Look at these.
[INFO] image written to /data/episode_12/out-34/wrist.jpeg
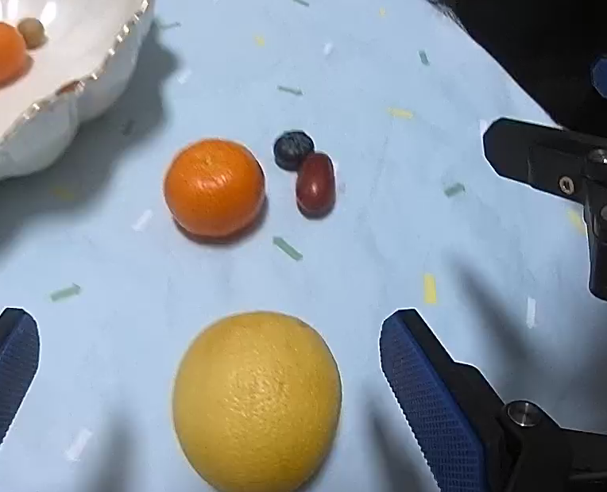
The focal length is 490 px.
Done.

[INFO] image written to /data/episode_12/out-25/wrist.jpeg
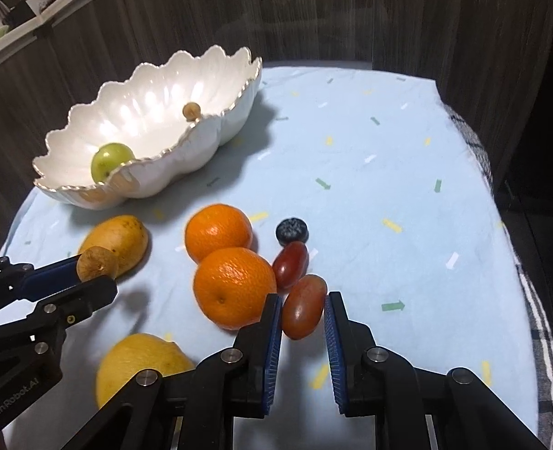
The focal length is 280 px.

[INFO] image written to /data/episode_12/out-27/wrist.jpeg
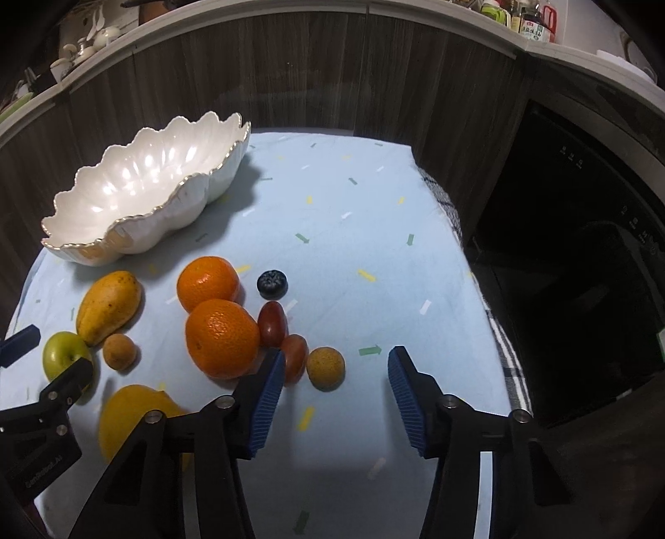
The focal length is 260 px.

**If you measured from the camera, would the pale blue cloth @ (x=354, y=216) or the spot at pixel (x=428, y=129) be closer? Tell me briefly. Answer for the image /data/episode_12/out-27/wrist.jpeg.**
The pale blue cloth @ (x=354, y=216) is in front.

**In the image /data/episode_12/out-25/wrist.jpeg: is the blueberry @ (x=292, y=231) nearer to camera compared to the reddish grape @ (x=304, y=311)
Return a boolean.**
False

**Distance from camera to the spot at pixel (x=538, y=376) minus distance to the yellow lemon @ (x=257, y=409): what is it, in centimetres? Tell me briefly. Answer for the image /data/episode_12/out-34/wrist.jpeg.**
It's 5.6 cm farther away.

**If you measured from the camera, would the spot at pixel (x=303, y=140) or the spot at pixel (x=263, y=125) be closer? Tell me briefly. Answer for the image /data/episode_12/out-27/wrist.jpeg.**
That's the spot at pixel (x=303, y=140).

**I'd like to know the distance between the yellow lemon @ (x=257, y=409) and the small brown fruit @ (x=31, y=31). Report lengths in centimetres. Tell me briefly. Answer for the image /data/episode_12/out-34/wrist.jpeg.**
About 30.8 cm, straight-line.

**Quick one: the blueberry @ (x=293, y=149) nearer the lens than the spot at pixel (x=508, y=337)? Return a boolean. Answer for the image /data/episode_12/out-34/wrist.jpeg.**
False

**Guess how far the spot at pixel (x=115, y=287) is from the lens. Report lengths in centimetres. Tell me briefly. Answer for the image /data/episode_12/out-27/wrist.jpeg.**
Estimated at 14.0 cm.

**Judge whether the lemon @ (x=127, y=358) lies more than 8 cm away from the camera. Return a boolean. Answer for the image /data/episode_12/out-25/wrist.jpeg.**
True

